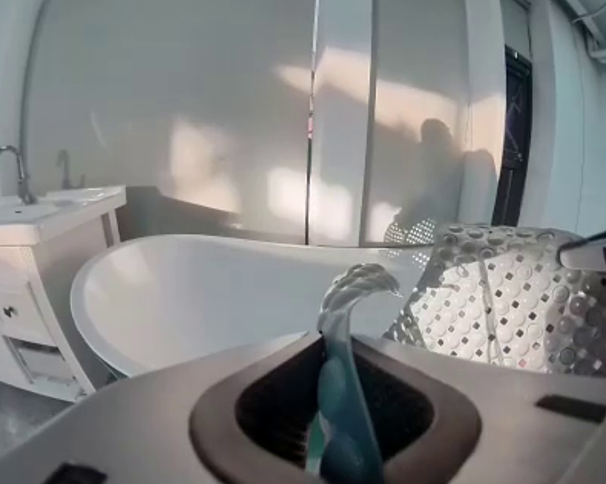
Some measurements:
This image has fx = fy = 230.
Q: How distant is the spot at <237, 66> from the spot at <233, 236>? (Unit: m)
A: 0.824 m
Q: i need the depth for the spot at <214, 34>
(Unit: m)
A: 0.815 m
Q: Compute the depth of the spot at <266, 186> in camera coordinates. (Unit: m)
A: 1.106 m
Q: Please report the distance between the lens and the spot at <275, 146>. (Unit: m)
A: 1.051 m
Q: Work out whether the spot at <319, 178> or the spot at <233, 236> is the more distant one.
A: The spot at <233, 236>
Q: What's the z-distance of the spot at <295, 150> from the camera? (Unit: m)
A: 1.074 m
Q: I need the actual distance from the spot at <319, 178> to the spot at <275, 146>, not the on-screen one. (Unit: m)
A: 0.284 m
